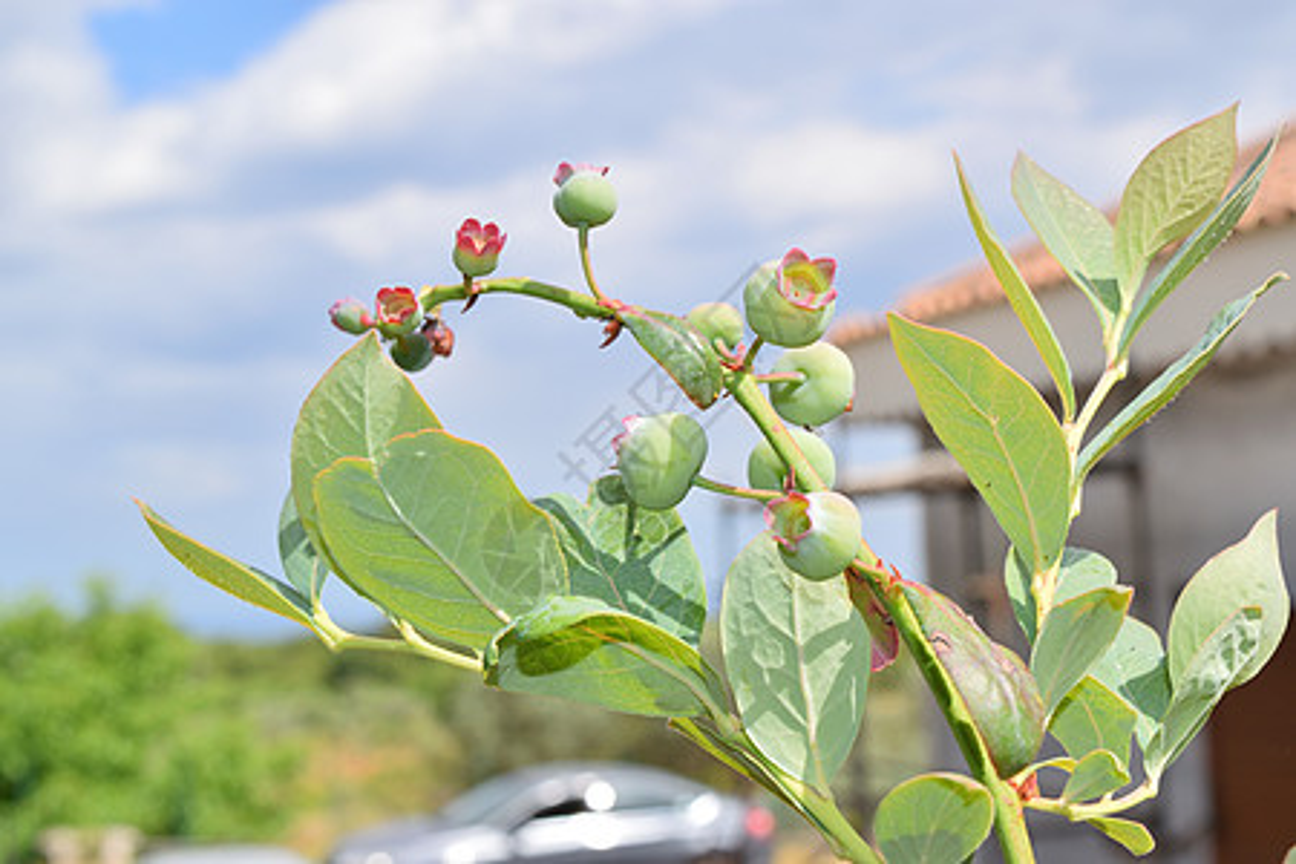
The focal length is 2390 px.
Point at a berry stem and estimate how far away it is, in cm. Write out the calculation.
Location: (516, 286)
Edge pixels: (424, 289), (614, 312)
Span in the image = √((614 − 424)² + (312 − 289)²) = 191 px
Physical span ≈ 2.0 cm
Depth = focal length × physical span ÷ span in the image = 2390 × 2.0 ÷ 191 = 25.0 cm
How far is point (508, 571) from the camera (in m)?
0.246
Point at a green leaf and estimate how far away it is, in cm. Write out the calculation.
Location: (1020, 295)
Edge pixels: (954, 156), (1072, 416)
Span in the image = √((1072 − 954)² + (416 − 156)²) = 286 px
Physical span ≈ 3.4 cm
Depth = focal length × physical span ÷ span in the image = 2390 × 3.4 ÷ 286 = 28.4 cm
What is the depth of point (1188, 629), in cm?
28.3
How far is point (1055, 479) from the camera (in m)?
0.264
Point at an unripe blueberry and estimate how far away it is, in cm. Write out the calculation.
Location: (790, 300)
Edge pixels: (758, 335), (828, 260)
Span in the image = √((828 − 758)² + (335 − 260)²) = 103 px
Physical span ≈ 1.1 cm
Depth = focal length × physical span ÷ span in the image = 2390 × 1.1 ÷ 103 = 25.5 cm
